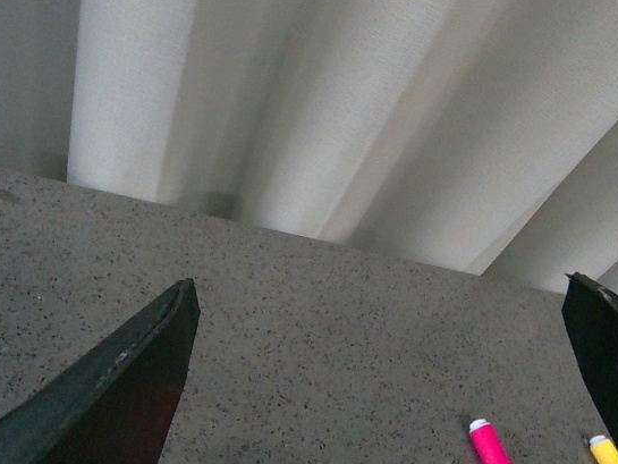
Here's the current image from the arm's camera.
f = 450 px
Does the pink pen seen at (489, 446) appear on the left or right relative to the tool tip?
Right

